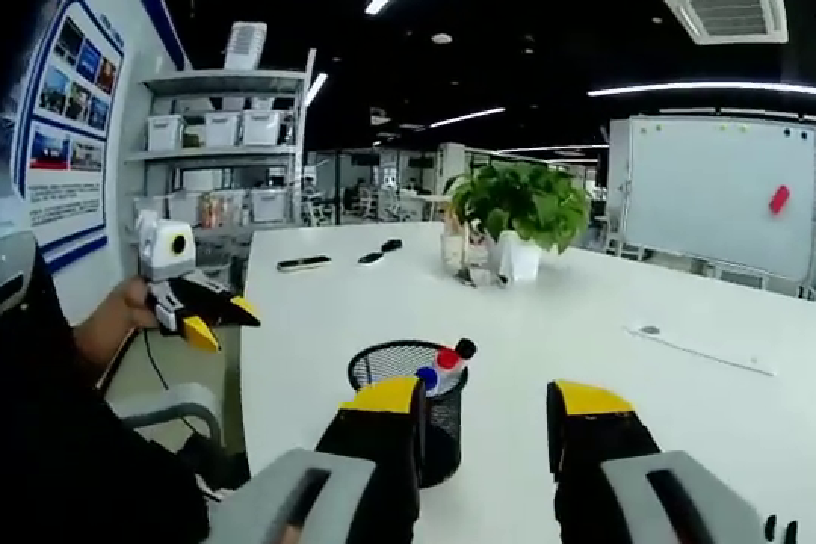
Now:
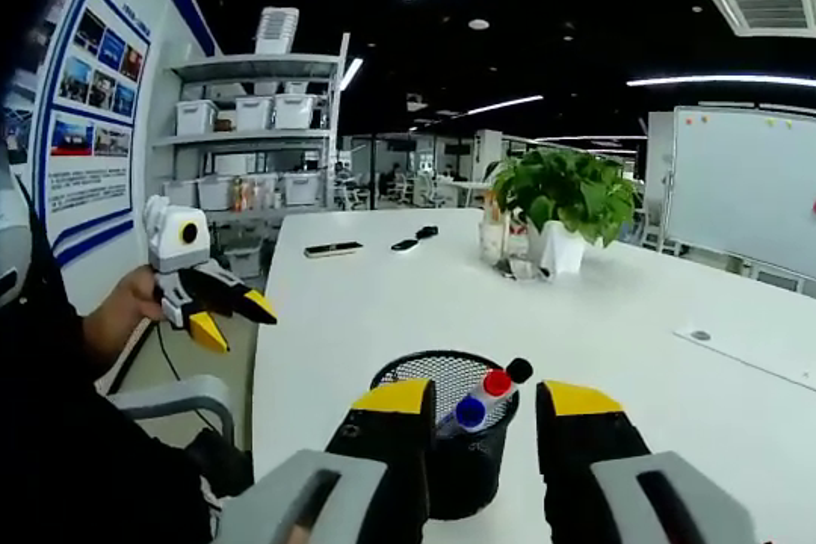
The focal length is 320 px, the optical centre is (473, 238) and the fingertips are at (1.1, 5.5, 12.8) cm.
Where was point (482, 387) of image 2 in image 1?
[436, 363]
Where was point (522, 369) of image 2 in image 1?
[467, 348]
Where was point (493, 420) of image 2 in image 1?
[445, 389]
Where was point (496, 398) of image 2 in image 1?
[448, 371]
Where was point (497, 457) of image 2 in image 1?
[456, 427]
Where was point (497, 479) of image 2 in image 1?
[459, 449]
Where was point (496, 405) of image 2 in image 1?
[447, 374]
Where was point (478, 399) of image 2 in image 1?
[433, 371]
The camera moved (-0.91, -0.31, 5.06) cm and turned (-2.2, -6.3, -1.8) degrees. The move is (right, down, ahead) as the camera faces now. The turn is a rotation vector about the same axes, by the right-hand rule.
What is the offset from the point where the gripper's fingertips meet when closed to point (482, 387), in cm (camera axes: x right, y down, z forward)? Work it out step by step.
In image 1: (436, 363)
Lens distortion: too large to triangulate
Depth: about 15.5 cm
Right of the camera: about 0.4 cm
Down from the camera: about 7.8 cm
From the fingertips = (right, down, depth) - fingertips = (0.4, 7.8, 15.5) - (1.1, 5.5, 12.8) = (-0.7, 2.3, 2.7) cm
Would the fingertips close on that exact spot? no
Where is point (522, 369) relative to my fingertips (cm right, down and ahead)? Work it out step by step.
In image 1: (467, 348)
Lens distortion: too large to triangulate
Depth: about 16.0 cm
Right of the camera: about 2.6 cm
Down from the camera: about 7.0 cm
From the fingertips = (right, down, depth) - fingertips = (2.6, 7.0, 16.0) - (1.1, 5.5, 12.8) = (1.5, 1.5, 3.2) cm
Would the fingertips close on that exact spot? no
